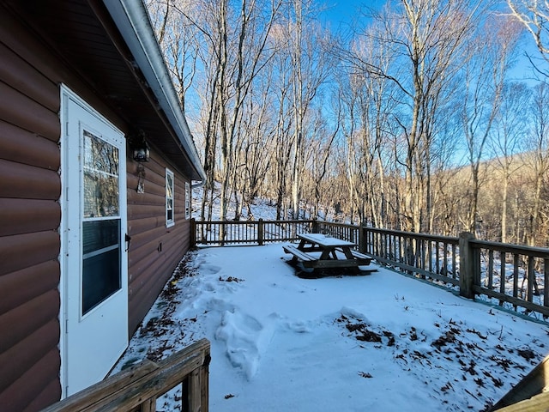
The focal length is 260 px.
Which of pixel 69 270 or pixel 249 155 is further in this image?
pixel 249 155

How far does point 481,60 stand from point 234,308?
16.4 meters

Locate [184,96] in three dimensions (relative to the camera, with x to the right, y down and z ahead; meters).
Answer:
(-4.24, -5.13, 12.29)

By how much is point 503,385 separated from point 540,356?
75cm

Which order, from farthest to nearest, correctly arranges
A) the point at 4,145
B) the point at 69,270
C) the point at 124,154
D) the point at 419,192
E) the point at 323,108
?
the point at 323,108
the point at 419,192
the point at 124,154
the point at 69,270
the point at 4,145

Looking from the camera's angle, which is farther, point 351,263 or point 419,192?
point 419,192

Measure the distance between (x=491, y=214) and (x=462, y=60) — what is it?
20540 mm

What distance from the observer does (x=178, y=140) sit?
3707 mm

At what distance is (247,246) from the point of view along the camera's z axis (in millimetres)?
8688

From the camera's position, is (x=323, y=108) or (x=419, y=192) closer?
(x=419, y=192)

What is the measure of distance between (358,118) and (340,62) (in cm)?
661

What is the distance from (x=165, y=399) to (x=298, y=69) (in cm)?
1309

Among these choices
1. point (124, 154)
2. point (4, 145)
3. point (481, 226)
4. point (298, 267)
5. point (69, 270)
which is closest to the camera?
point (4, 145)

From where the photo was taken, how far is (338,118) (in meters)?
16.8

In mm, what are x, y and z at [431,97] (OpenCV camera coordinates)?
(6204, -4301, 10391)

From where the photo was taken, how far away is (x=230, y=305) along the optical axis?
3385 mm

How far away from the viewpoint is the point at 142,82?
6.46 feet

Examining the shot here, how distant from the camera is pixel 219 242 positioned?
8859mm

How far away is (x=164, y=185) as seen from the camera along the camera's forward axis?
473 cm

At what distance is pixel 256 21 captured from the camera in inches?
408

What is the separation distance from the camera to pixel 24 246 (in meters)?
1.24

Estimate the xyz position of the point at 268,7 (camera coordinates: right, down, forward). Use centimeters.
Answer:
(-20, -730, 963)

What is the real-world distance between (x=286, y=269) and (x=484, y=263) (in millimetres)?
12546
